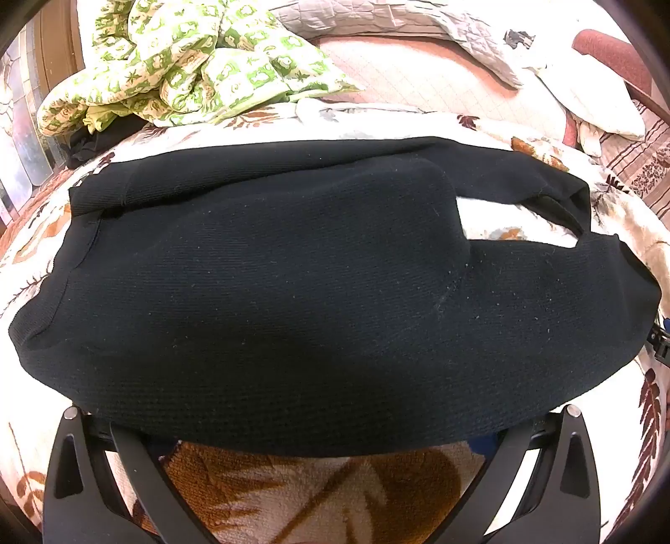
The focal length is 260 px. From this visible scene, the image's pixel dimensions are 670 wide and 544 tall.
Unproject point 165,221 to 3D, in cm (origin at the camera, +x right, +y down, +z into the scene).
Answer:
(-10.6, -3.6, 14.8)

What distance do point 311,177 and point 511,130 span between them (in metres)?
0.461

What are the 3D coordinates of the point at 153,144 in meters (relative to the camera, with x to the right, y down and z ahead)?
(-0.256, -0.196, 0.294)

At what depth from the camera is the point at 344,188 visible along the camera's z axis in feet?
0.439

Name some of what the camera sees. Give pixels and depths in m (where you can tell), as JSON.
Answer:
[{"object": "black knit pants", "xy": [292, 285], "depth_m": 0.110}, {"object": "green patterned quilt", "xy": [180, 62]}, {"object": "leaf-patterned fleece blanket", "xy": [318, 493], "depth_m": 0.067}]

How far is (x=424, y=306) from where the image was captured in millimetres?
105

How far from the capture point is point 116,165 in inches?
5.98

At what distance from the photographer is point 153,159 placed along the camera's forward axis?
6.10 inches

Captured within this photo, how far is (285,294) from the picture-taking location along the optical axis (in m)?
0.107

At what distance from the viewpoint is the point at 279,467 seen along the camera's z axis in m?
0.074

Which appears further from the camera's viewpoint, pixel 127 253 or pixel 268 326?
pixel 127 253

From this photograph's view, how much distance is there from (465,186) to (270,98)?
0.327 metres

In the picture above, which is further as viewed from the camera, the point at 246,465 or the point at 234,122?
the point at 234,122

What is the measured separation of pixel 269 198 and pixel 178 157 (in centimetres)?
9.2

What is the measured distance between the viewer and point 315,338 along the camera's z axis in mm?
95

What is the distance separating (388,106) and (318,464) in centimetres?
49.2

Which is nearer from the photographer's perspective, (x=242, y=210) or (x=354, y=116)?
(x=242, y=210)

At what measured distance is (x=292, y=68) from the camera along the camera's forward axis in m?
0.316
